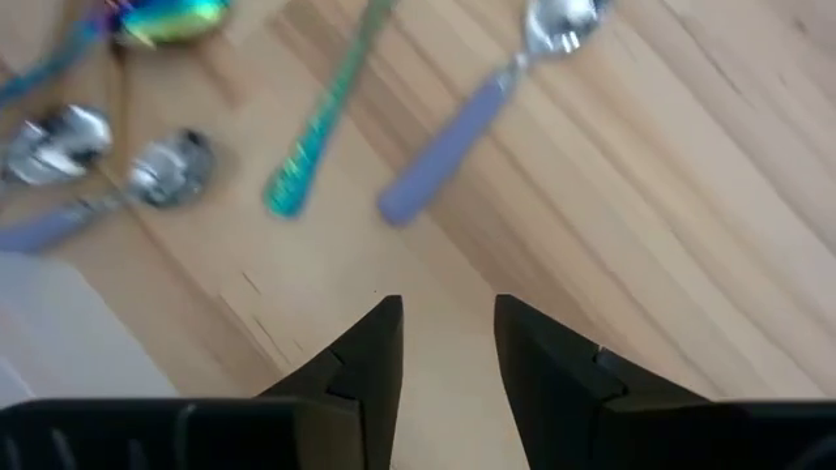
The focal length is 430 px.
To get the silver spoon seen at (562, 20) straight ahead of the gripper, up or down in its camera view?
A: down
B: up

B

Does the lavender handle seen at (408, 195) lie closer than 5cm to the tips of the claw?
A: No
B: Yes

A

The silver spoon seen at (562, 20) sideways from the fingers: how far?
A: left by 6.1cm
B: right by 6.1cm

B

To aim straight at the teal handle seen at (291, 182), how far up or down in the end effector's frame should the gripper travel (cm)?

up by 0.7cm

